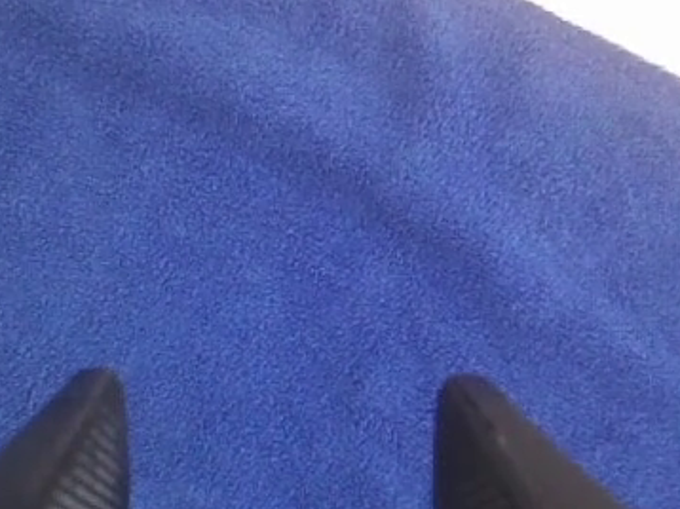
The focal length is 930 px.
Work out how far pixel (658, 397) is from the camera's viewpoint. -> 20.4cm
Work out how far pixel (33, 251) is from the camera's viewpoint. -> 22.2cm
Work out how far pixel (604, 331) is from the camera's viewpoint. -> 20.5cm
Work out how far pixel (513, 90) is from the camera's viewpoint. -> 21.0cm
